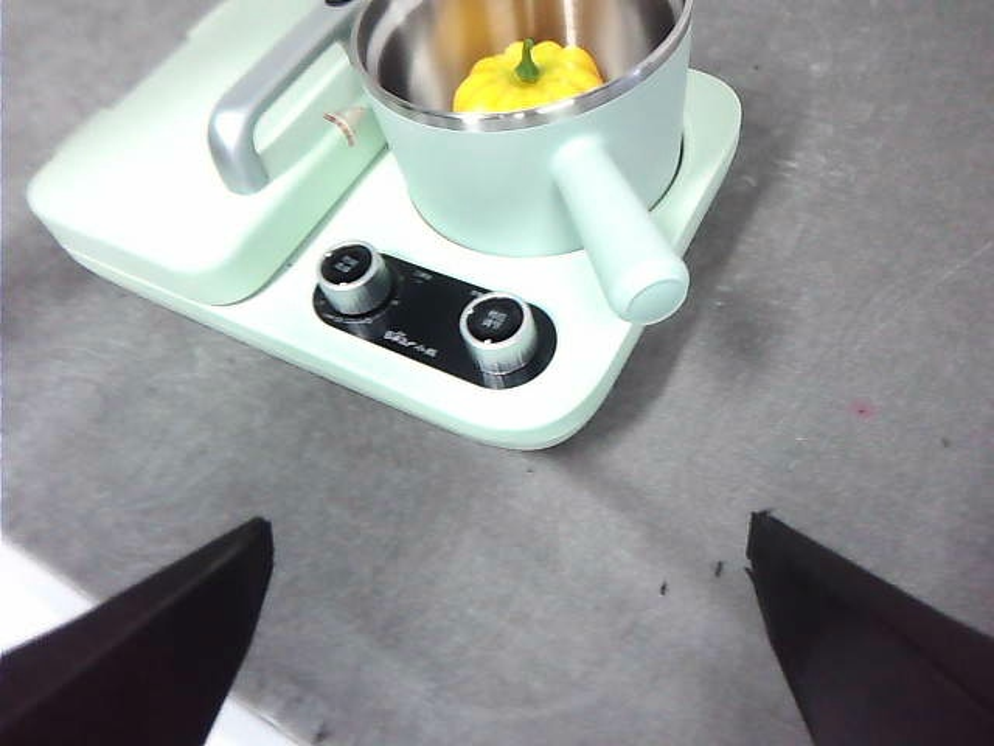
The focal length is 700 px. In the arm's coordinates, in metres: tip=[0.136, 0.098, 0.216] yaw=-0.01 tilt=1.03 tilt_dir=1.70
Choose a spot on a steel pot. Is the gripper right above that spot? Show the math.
Steel pot: at (567, 174)
Going straight down, the gripper lands at: (620, 742)
Offset right in the picture ≈ 0.007 m (measured parallel to the ground, though from here the point appears left of the landing spot)
Offset up in the picture ≈ 0.193 m
Picture right, in the arm's axes = (cos(yaw), sin(yaw)) = (cos(-0.01), sin(-0.01)) = (1.000, -0.010)
Picture up, in the arm's axes = (-sin(yaw), cos(yaw)) = (0.010, 1.000)
Move = offset right × picture right + offset up × picture up = 0.007 × (1.000, -0.010) + 0.193 × (0.010, 1.000) = (0.009, 0.193) m
Goal = tip + move = (0.136, 0.098) + (0.009, 0.193) = (0.145, 0.291) m
Distance to move = √(0.009² + 0.193²) = 0.193 m
Lined up (within 0.02 m)? 0.193 ≥ 0.02, so no
